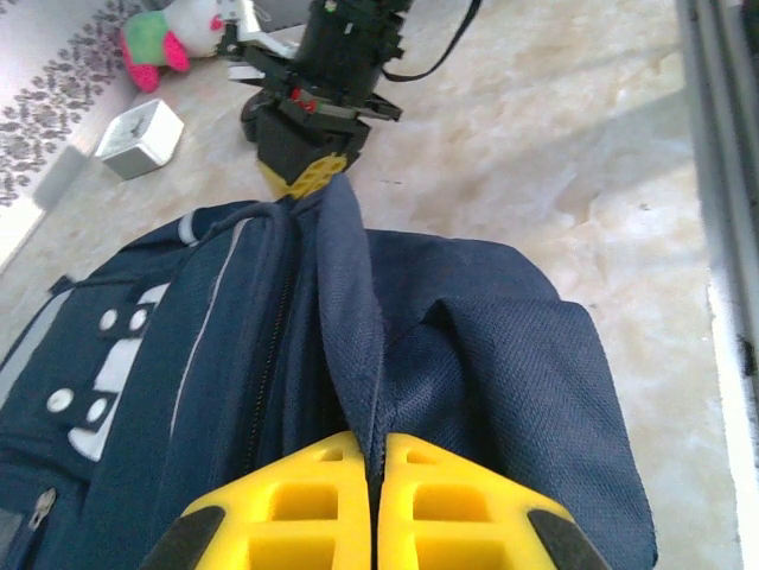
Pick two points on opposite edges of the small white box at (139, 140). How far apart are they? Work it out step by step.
Actual size ≈ 10.4 cm
Edge pixels: (111, 169), (171, 109)
Apparent size = √((171 − 111)² + (169 − 109)²) = 85 px
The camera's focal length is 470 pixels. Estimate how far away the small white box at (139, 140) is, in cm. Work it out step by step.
Depth = focal length × actual size / apparent size = 470 × 10.4 / 85 = 57.5 cm
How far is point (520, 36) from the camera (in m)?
0.46
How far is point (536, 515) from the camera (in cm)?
6.2
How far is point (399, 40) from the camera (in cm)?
29.0
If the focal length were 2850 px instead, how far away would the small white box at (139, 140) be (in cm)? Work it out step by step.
Depth = focal length × actual size / apparent size = 2850 × 10.4 / 85 = 348.7 cm
